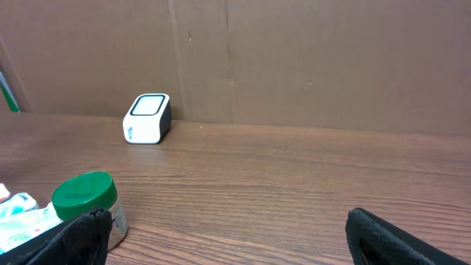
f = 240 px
the jar horizontal offset from tool tip: left by 173 millimeters
camera-to-jar distance: 278 millimeters
